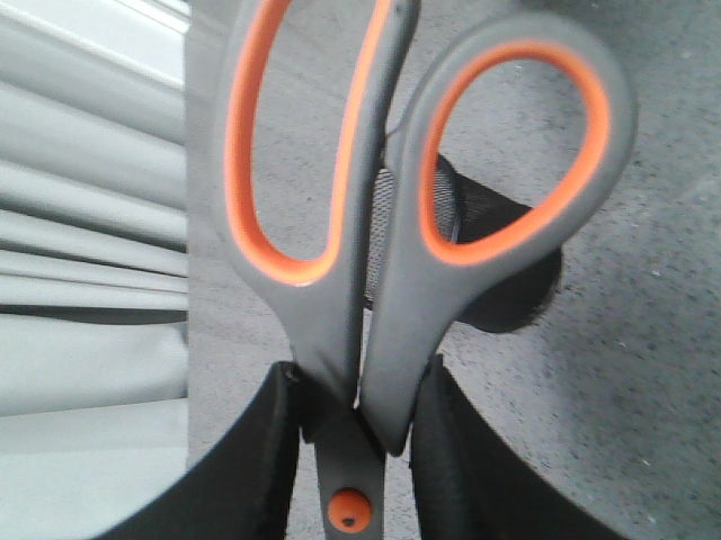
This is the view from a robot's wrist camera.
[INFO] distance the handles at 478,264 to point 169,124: 81.1cm
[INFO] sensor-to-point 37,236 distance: 61.5cm
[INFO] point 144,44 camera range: 82.3cm
